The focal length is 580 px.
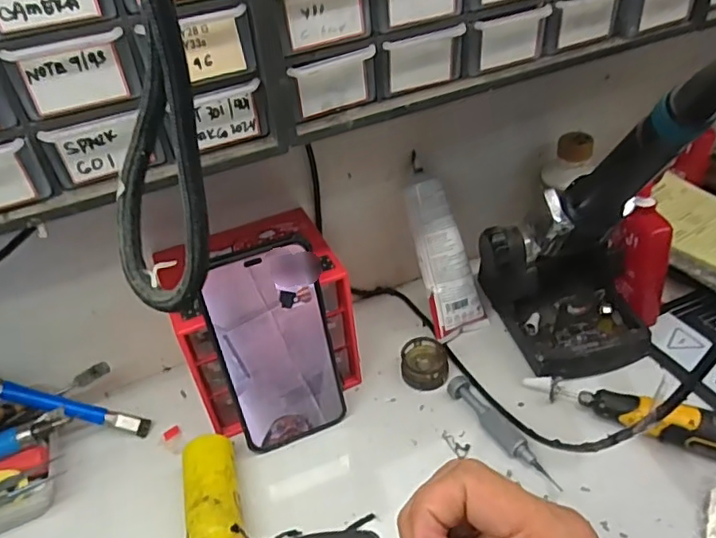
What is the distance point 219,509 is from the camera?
36.7 centimetres

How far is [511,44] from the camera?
1.123 ft

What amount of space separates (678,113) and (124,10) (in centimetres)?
27.9

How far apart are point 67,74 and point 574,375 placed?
15.64 inches

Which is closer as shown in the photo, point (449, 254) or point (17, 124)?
point (17, 124)

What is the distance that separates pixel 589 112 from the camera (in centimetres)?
56.2

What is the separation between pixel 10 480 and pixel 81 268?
155 mm

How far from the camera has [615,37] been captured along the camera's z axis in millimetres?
369

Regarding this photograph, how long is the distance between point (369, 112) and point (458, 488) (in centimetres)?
19.9

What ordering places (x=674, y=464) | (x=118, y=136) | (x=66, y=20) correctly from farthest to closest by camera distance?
(x=674, y=464) > (x=118, y=136) > (x=66, y=20)

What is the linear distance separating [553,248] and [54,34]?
35.9 cm

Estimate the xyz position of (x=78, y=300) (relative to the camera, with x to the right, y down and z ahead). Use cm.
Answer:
(-21.6, 2.4, 44.8)

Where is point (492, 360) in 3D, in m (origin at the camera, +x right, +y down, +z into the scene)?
(0.113, 0.077, 0.487)

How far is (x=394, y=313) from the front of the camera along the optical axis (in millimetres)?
548

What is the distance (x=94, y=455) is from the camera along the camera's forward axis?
44.9 centimetres

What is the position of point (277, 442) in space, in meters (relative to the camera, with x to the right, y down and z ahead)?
(-0.060, 0.130, 0.433)

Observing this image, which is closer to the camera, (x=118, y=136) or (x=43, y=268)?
(x=118, y=136)

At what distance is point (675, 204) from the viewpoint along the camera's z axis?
574 mm

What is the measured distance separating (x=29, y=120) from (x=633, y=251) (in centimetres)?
43.1

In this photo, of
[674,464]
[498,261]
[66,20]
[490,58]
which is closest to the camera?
[66,20]

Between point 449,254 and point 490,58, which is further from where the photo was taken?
point 449,254

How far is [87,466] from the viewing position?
443mm

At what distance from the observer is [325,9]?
0.944 feet
